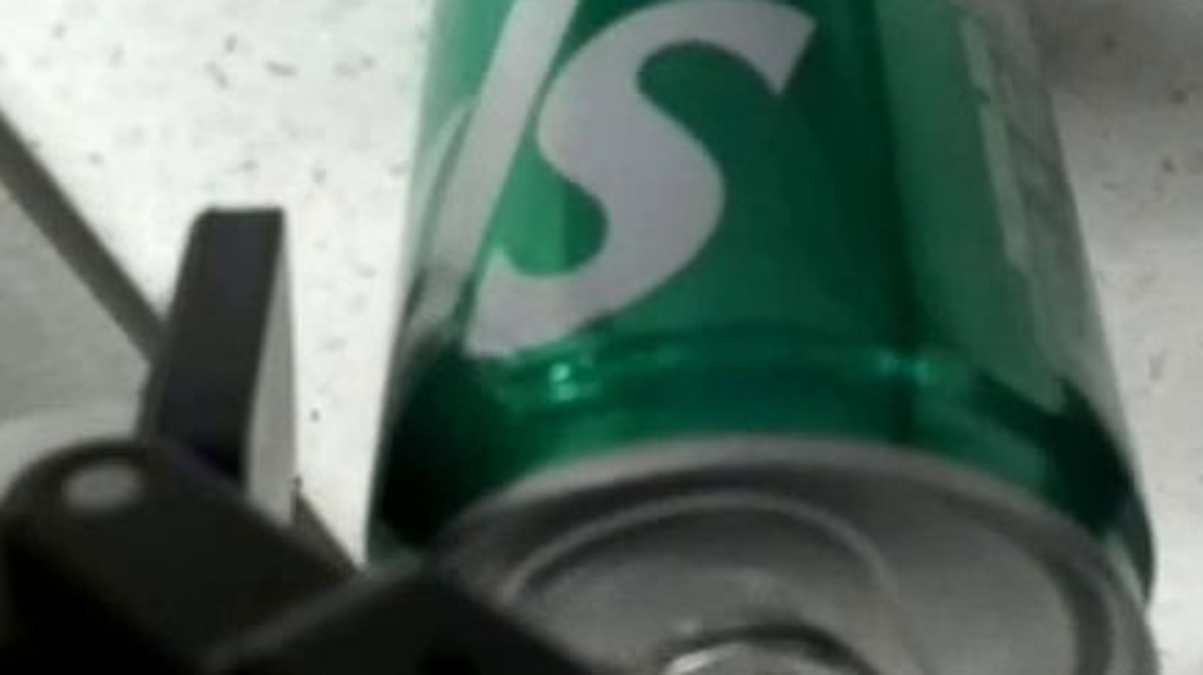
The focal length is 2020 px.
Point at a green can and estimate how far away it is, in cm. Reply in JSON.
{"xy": [750, 449], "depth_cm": 12.8}
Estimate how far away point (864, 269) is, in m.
0.135
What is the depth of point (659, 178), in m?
0.143
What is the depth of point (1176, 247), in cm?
25.2
